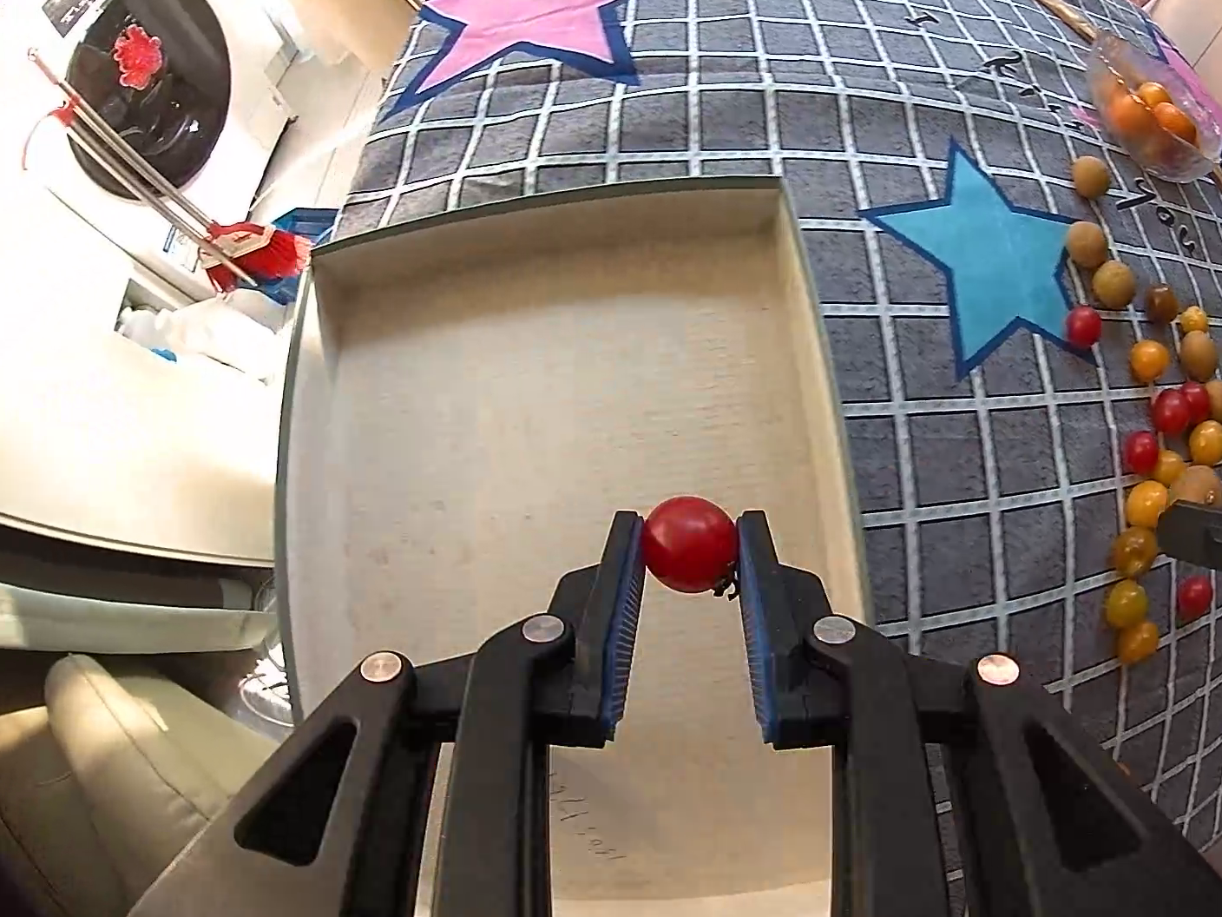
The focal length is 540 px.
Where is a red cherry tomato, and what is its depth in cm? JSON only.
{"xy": [687, 535], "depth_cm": 11.2}
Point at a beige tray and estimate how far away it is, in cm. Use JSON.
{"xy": [509, 374], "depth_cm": 20.8}
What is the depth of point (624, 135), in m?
0.243
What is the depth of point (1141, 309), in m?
0.220
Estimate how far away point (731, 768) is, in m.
0.162
